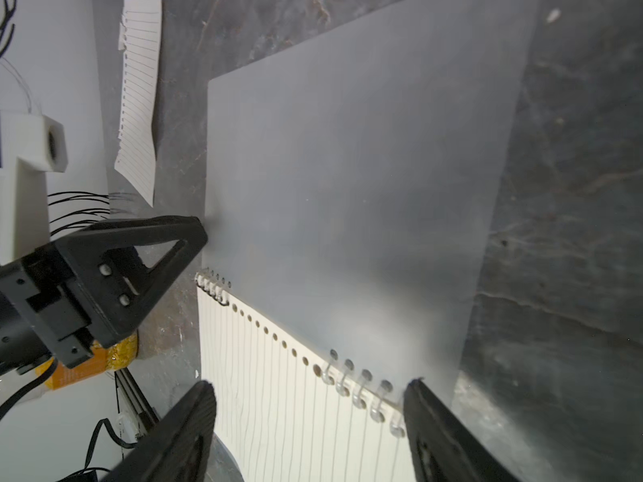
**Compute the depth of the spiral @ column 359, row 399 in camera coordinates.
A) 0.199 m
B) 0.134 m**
B

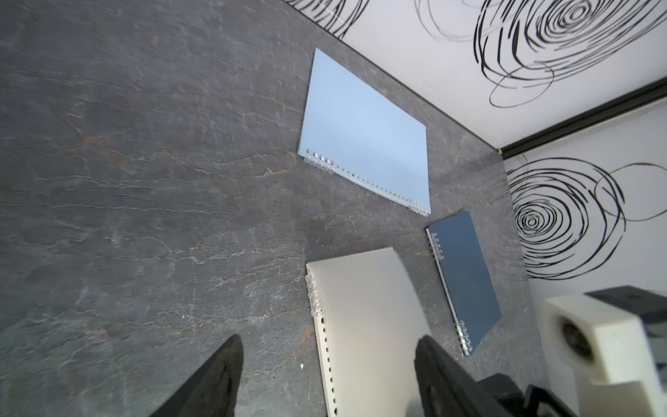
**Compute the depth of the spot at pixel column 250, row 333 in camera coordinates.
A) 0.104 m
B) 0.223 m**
B

